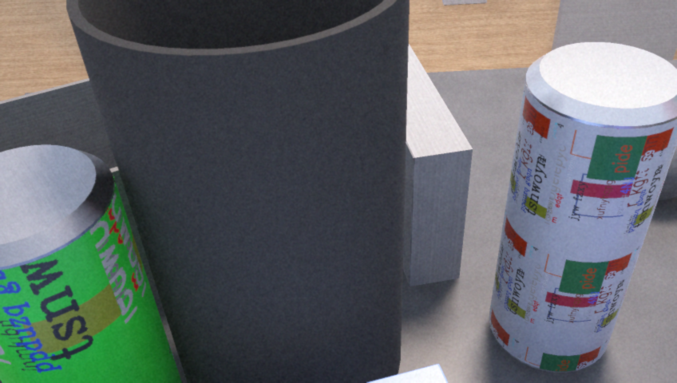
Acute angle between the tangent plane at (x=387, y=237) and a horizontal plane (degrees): 90°
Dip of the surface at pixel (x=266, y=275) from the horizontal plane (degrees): 90°
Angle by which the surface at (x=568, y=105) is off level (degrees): 45°
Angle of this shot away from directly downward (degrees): 51°
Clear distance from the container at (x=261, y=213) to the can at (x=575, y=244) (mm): 42 mm
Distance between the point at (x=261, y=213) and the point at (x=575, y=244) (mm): 118 mm
